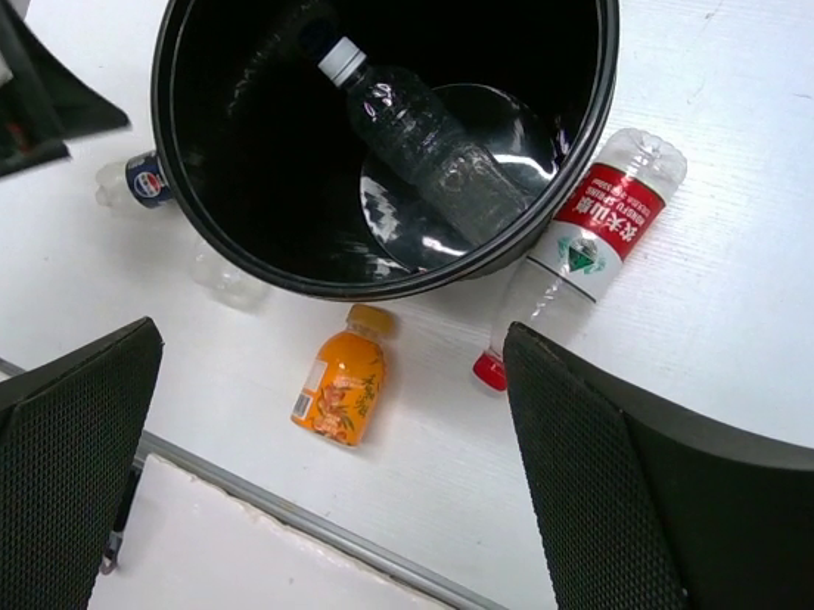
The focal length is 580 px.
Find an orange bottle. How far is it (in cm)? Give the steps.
Position in the image: (335, 402)
Edges: (315, 358), (382, 385)
Size in pixels = √((382 − 315)² + (385 − 358)²) = 72 px
Physical size ≈ 6.2 cm
Depth = focal length × physical size ÷ size in pixels = 580 × 6.2 ÷ 72 = 49.9 cm
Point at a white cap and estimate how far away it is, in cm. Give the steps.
Position in the image: (345, 56)
Edges: (327, 77), (356, 46)
Size in pixels = √((356 − 327)² + (77 − 46)²) = 42 px
Physical size ≈ 3.0 cm
Depth = focal length × physical size ÷ size in pixels = 580 × 3.0 ÷ 42 = 41.4 cm
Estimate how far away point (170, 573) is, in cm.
58.6
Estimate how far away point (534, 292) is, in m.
0.446
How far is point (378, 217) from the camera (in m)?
0.533
